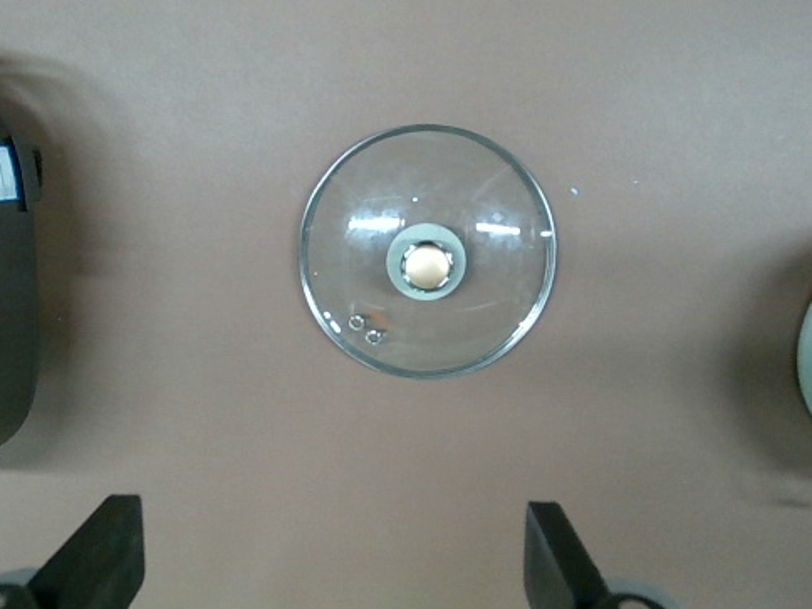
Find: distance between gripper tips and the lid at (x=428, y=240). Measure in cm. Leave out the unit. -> 42.3
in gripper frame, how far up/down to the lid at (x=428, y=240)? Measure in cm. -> 7.0 up
